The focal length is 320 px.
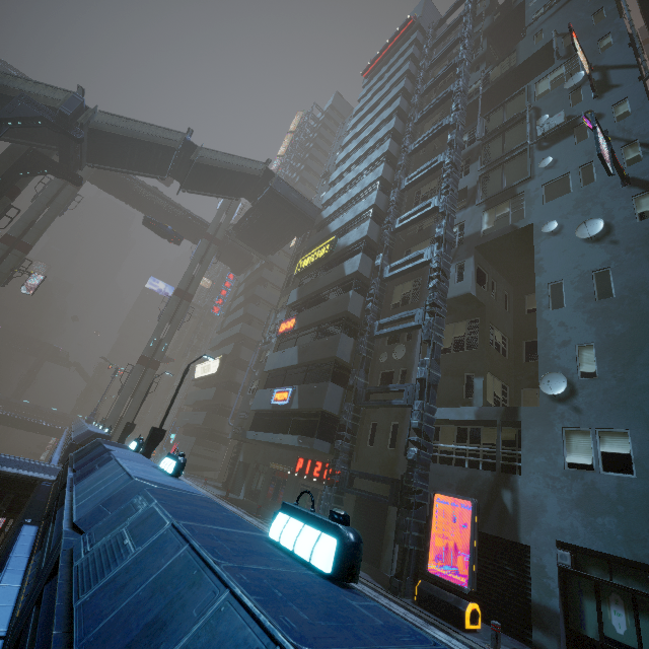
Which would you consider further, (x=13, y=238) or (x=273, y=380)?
(x=13, y=238)

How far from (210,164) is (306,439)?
950 inches

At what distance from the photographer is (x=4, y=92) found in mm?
20125

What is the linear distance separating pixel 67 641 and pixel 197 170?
3139 centimetres

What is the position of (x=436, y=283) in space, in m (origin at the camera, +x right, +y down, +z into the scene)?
(5.43, -1.99, 15.73)

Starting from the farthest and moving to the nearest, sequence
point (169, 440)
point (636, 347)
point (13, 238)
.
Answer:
1. point (169, 440)
2. point (13, 238)
3. point (636, 347)

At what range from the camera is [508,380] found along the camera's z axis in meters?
17.1

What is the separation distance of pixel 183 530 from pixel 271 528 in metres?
0.96

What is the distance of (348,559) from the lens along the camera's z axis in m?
2.75

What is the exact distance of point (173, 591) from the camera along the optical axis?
2.35 m

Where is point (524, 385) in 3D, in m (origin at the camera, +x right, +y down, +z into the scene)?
(10.44, 3.20, 16.92)

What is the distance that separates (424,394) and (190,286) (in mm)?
35104

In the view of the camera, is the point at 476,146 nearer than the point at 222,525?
No

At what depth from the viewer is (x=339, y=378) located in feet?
61.2

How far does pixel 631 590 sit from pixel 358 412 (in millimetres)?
10830

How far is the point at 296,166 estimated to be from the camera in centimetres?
6203

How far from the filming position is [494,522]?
444 inches

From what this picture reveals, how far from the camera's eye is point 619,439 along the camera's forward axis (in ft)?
32.2

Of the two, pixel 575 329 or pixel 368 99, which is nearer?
pixel 575 329

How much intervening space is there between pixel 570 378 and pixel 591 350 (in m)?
1.24

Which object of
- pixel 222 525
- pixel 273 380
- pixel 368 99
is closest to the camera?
pixel 222 525

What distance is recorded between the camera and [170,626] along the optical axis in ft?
6.75

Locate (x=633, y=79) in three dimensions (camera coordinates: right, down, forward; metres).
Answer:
(14.16, -11.23, 14.88)
